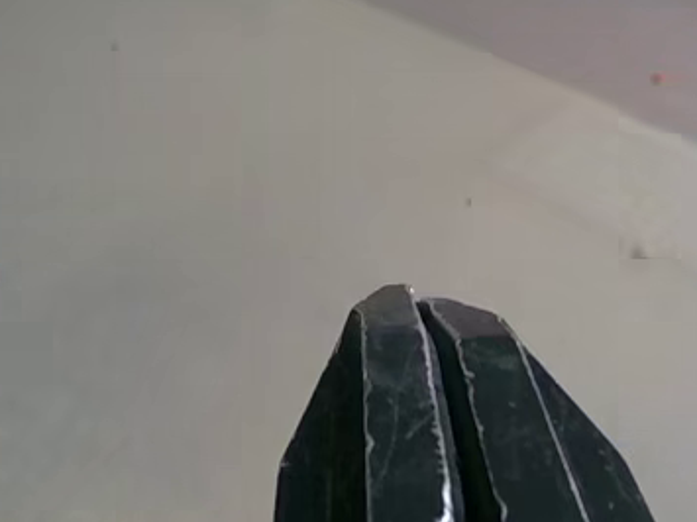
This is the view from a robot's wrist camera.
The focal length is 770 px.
Looking through the camera, pixel x=692, y=234 is about 21.9cm away.
The camera depth at pixel x=680, y=183 is 23.3cm.
The distance from the camera to pixel x=662, y=252 comes out to 21.5cm.
The photo places pixel x=660, y=289 at a depth of 20.7cm.
